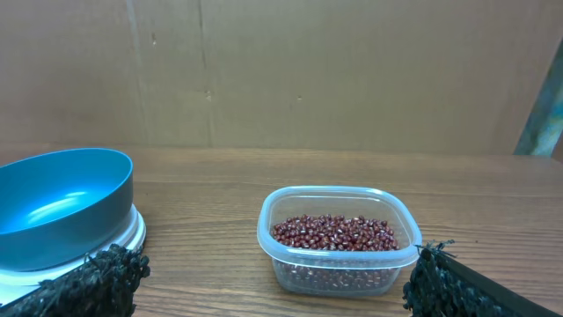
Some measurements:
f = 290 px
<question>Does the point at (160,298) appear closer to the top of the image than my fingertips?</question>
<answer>No.</answer>
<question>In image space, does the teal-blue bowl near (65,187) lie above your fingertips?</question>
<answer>Yes.</answer>
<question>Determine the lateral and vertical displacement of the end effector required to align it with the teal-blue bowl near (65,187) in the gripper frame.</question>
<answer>Left by 28.2 cm, down by 12.0 cm.</answer>
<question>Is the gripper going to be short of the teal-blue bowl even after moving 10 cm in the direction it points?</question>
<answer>Yes.</answer>
